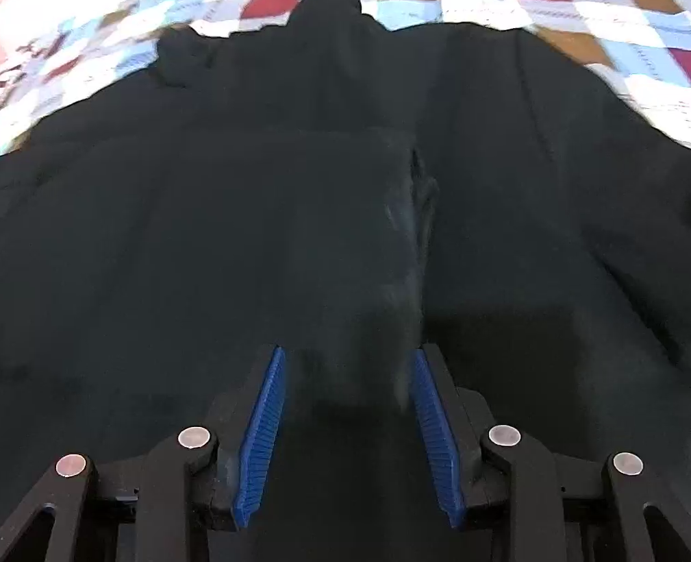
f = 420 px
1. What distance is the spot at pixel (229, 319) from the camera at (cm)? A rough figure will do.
17
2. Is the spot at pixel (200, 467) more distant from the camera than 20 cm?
No
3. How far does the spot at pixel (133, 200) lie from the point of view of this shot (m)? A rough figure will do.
0.20
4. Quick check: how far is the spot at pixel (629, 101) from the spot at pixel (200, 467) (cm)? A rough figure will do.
35
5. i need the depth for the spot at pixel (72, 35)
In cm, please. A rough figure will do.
52
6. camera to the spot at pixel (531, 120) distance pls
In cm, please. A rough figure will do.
19
